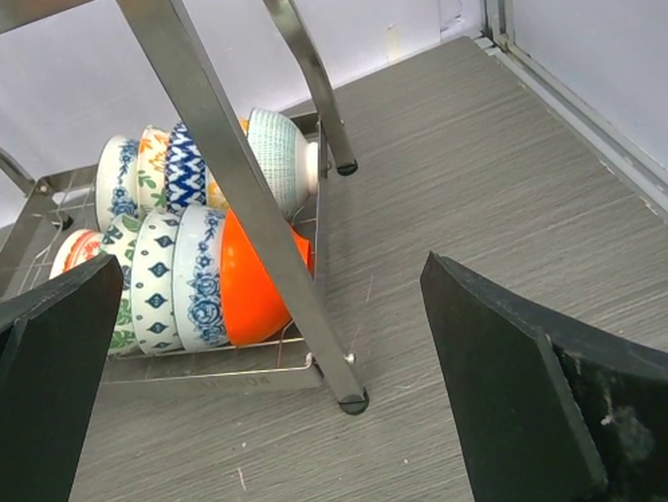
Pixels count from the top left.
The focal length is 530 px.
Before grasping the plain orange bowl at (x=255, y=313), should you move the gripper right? no
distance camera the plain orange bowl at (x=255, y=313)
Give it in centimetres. 36.6
